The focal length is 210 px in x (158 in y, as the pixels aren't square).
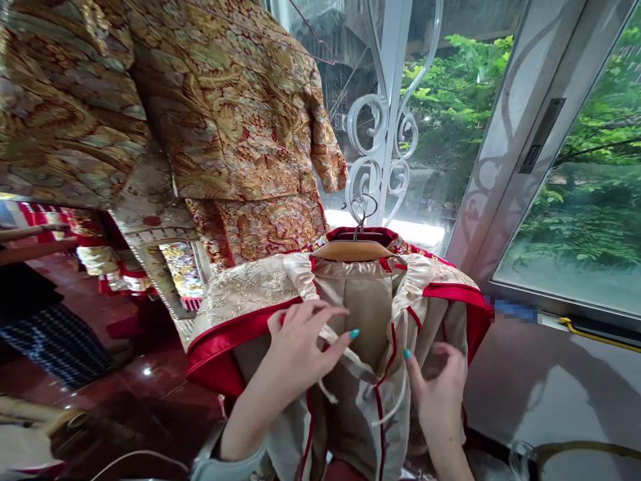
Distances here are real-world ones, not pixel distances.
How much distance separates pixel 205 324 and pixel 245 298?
5.7 cm

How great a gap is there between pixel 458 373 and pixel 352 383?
10.97 inches

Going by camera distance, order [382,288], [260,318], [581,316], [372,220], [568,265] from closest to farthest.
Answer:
[260,318] < [382,288] < [372,220] < [568,265] < [581,316]

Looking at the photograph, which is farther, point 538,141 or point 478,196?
point 478,196

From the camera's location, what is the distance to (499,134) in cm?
41.1

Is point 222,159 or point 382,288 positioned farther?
point 222,159

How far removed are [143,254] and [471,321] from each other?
814 mm

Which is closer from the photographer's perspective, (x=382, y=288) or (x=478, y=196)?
(x=382, y=288)

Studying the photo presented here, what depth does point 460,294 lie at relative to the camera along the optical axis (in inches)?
12.88

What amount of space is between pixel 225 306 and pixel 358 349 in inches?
11.29

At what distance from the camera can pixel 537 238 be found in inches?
61.43

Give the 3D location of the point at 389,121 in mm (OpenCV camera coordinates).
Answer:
(107, -241, 307)

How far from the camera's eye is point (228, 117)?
0.437m

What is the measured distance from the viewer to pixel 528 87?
0.341m

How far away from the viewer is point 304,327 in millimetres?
249

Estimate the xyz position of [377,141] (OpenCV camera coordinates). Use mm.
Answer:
(89, -203, 313)

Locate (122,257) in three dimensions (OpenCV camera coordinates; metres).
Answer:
(-0.514, 0.060, 0.701)

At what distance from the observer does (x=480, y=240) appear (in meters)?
0.546

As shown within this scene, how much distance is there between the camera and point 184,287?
0.696 meters

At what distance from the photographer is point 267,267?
0.341m

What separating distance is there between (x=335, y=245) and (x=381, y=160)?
0.653ft

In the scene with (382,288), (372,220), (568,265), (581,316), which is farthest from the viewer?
(581,316)

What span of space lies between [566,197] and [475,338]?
2.363 meters
